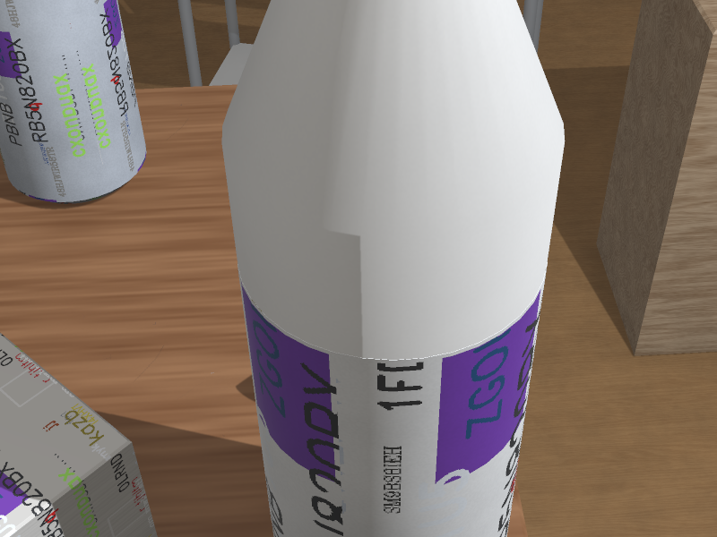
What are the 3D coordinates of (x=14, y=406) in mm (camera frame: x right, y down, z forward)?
(-105, 42, 317)

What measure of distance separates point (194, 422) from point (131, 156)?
15.9 cm

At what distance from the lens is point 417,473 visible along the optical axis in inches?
10.12

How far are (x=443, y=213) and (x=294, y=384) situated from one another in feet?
0.217

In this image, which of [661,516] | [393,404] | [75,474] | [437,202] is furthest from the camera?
[661,516]

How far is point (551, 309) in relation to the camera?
171.8 centimetres

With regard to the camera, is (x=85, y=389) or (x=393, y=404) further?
(x=85, y=389)

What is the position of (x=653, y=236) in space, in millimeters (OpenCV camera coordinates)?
(429, -46, 1506)

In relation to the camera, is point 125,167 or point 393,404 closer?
point 393,404

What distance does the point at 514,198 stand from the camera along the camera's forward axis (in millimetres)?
209

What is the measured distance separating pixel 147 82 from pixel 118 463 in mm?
2024

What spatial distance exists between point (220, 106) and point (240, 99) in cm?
35.4

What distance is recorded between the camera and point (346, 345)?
0.227m

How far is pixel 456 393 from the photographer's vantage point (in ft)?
0.787

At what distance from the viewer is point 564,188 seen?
6.399ft

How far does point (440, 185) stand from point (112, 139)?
1.047 ft

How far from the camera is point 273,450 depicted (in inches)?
10.97

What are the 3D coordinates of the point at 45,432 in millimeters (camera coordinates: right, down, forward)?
(-93, 49, 309)

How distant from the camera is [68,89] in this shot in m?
0.458

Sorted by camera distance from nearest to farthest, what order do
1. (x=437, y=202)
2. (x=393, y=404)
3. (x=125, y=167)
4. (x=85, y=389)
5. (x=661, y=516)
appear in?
(x=437, y=202) < (x=393, y=404) < (x=85, y=389) < (x=125, y=167) < (x=661, y=516)

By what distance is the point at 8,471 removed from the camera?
29.9 cm

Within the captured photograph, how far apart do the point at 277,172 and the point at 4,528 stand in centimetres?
14.4
